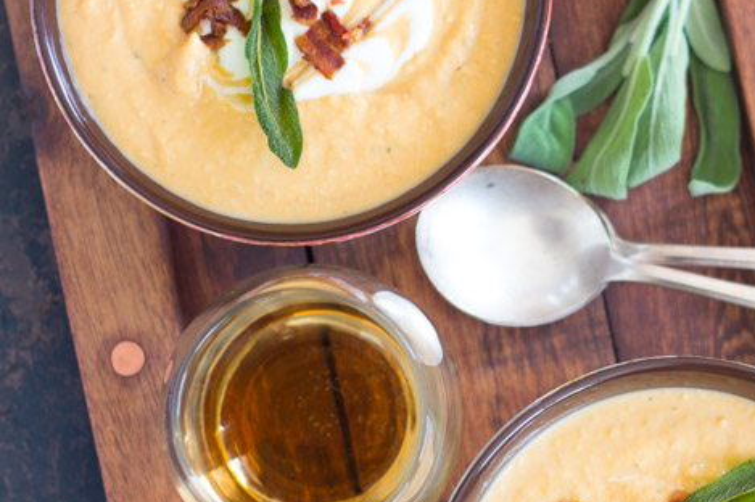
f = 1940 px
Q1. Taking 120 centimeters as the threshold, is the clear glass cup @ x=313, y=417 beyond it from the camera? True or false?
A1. False

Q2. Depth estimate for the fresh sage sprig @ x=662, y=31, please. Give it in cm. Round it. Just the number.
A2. 62

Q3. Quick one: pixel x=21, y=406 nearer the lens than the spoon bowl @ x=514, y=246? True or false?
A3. False

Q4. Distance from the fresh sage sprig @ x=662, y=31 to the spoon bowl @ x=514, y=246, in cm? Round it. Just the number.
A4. 8

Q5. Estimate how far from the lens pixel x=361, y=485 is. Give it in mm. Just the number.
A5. 604

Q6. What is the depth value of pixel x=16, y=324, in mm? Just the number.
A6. 718

